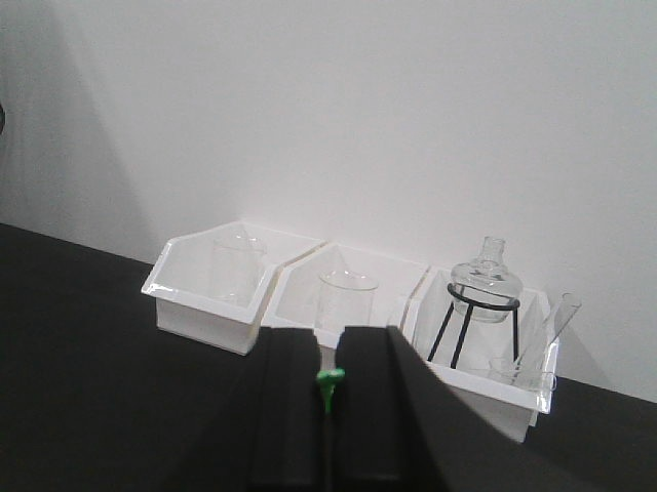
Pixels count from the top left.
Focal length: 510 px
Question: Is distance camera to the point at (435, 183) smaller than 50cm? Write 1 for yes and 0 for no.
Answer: 0

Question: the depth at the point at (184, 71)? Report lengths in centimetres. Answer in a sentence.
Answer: In camera coordinates, the point at (184, 71) has a depth of 81.9cm.

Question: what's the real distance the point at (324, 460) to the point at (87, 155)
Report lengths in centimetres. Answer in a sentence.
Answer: In the real scene, the point at (324, 460) and the point at (87, 155) are separated by 94.2cm, point to point.

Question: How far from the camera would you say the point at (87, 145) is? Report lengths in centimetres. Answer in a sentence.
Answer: The camera sees the point at (87, 145) at a depth of 89.8cm.

